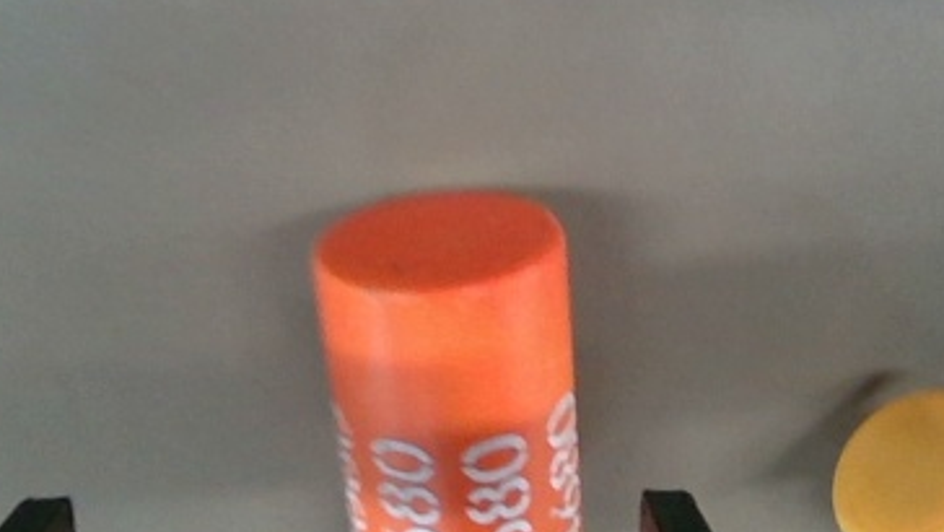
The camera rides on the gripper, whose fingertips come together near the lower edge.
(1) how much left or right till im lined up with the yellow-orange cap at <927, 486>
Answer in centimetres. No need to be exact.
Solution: 11 centimetres right
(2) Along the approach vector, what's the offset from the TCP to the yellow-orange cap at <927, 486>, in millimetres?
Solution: Approx. 26 millimetres
